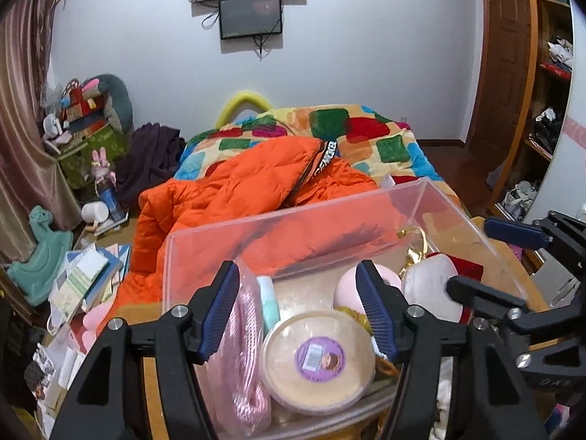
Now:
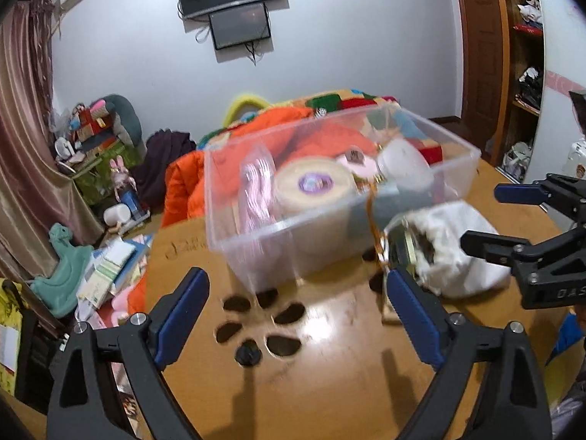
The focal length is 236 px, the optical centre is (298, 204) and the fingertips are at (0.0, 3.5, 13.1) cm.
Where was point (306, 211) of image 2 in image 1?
[303, 421]
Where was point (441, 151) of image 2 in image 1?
[482, 272]
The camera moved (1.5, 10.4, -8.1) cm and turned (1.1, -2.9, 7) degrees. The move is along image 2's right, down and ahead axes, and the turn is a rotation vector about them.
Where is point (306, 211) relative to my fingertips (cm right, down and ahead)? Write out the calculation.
Same point in image 1: (303, 421)
Lens distortion: too large to triangulate
Estimated depth: about 16.7 cm
Right of the camera = (x - centre x) * depth / focal length = (306 - 298) * 16.7 / 236 = 0.6 cm
Down from the camera = (y - centre y) * depth / focal length = (211 - 204) * 16.7 / 236 = 0.5 cm
Offset = (right, down, depth) - fingertips = (0.6, 0.5, 16.7) - (0.0, 3.5, 13.1) = (0.6, -3.0, 3.6) cm
Between the fingers? no
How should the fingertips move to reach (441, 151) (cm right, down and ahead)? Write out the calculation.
Same point in image 1: (482, 272)
Lens distortion: too large to triangulate
Estimated depth: about 23.0 cm
Right of the camera: about 16.3 cm
Down from the camera: about -6.1 cm
Offset = (right, down, depth) - fingertips = (16.3, -6.1, 23.0) - (0.0, 3.5, 13.1) = (16.3, -9.6, 9.9) cm
Between the fingers? no
